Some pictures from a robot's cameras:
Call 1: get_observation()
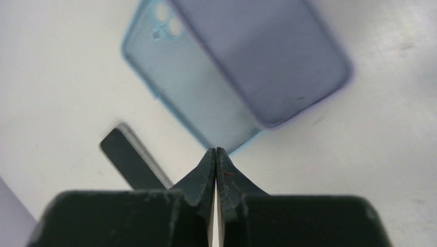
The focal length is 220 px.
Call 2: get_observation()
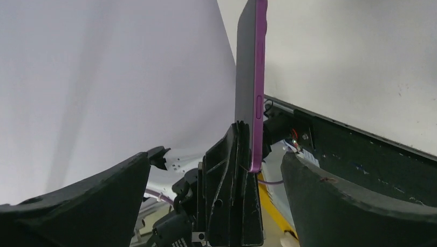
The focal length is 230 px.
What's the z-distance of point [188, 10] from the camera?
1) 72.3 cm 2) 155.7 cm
1
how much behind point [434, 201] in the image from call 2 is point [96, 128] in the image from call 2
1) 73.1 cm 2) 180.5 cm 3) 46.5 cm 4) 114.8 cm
3
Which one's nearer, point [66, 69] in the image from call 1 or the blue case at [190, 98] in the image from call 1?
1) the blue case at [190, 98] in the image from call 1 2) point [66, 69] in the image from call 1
1
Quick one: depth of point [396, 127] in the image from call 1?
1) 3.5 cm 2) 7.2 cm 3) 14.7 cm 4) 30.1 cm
3
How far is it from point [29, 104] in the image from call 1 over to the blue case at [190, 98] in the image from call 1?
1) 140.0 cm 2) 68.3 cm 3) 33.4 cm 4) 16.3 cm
3
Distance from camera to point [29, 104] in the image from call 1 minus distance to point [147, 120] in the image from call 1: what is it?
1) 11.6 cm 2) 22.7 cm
1
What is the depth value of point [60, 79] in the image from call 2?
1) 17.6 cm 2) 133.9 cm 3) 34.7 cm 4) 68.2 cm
4
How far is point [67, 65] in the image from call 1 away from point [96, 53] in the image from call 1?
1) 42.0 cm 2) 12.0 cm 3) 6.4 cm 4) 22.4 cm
3
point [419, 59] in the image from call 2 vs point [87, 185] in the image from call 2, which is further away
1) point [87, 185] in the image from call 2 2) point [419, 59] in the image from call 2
2
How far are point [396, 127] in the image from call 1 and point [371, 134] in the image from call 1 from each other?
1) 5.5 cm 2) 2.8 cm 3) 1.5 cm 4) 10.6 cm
3
